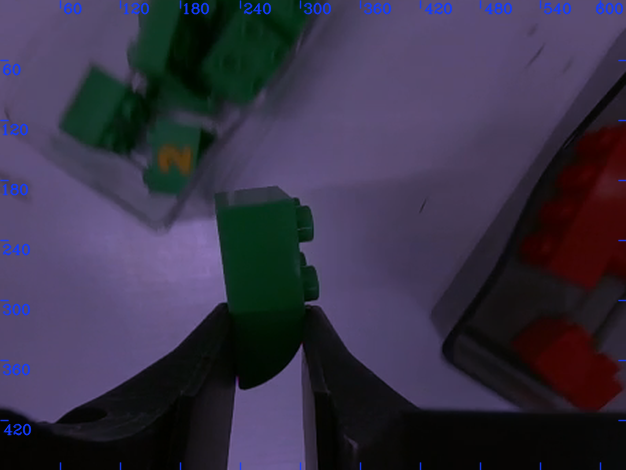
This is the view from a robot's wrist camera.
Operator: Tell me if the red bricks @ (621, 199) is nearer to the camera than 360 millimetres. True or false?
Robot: True.
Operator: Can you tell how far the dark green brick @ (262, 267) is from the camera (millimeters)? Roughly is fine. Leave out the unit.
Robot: 131
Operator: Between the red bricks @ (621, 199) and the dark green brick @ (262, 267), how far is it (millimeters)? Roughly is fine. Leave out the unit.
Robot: 153
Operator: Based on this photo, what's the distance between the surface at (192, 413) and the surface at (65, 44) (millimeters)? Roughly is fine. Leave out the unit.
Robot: 241
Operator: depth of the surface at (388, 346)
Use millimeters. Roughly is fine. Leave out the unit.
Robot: 251
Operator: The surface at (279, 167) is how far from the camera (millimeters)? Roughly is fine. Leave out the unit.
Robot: 253
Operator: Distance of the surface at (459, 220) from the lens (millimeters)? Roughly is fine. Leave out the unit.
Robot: 247
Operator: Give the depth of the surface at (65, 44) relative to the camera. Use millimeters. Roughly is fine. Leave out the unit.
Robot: 258
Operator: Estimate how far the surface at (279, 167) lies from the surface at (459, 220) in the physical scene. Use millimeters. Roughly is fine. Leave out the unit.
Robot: 86
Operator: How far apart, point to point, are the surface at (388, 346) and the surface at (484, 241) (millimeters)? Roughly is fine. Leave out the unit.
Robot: 64
